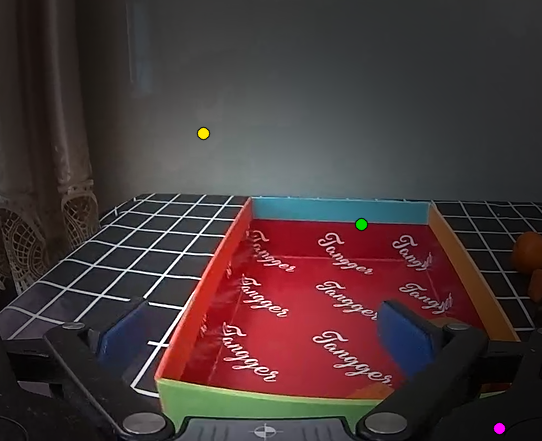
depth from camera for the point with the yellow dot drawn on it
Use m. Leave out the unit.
0.595

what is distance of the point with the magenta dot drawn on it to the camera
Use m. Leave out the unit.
0.055

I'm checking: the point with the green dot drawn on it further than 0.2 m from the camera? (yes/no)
yes

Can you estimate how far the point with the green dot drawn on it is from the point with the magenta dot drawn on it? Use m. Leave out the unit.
0.319

